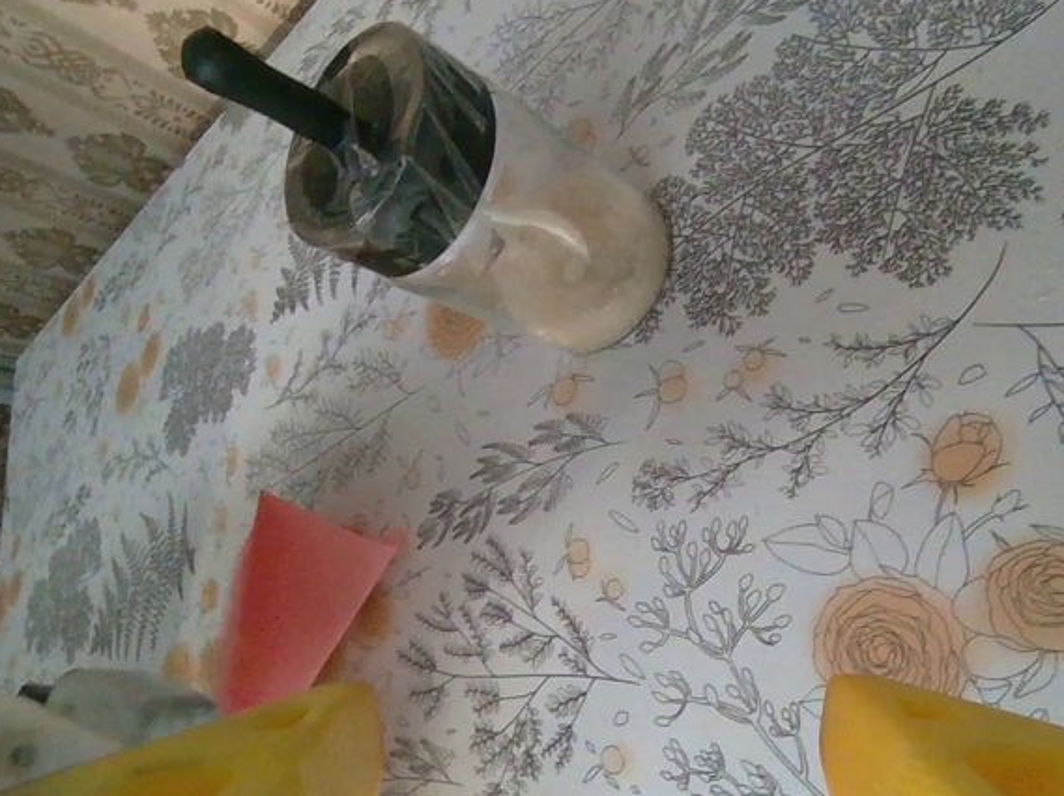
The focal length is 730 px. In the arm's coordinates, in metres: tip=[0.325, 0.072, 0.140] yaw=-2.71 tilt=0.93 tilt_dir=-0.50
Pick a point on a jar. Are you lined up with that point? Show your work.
Jar: pixel (477, 187)
Where the gripper would land if it went straight down: (901, 667)
Offset right in the picture ≈ -0.064 m
Offset up in the picture ≈ 0.122 m
Picture right, in the arm's axes = (cos(yaw), sin(yaw)) = (cos(-2.71), sin(-2.71)) = (-0.908, -0.418)
Picture up, in the arm's axes = (-sin(yaw), cos(yaw)) = (0.418, -0.908)
Move = offset right · picture right + offset up · picture up = -0.064 · (-0.908, -0.418) + 0.122 · (0.418, -0.908) = (0.109, -0.084) m
New position = tip + move = (0.325, 0.072) + (0.109, -0.084) = (0.434, -0.012) m
Length of the move = √(0.109² + (-0.084)²) = 0.138 m
Lined up (within 0.02 m)? 0.138 ≥ 0.02, so no
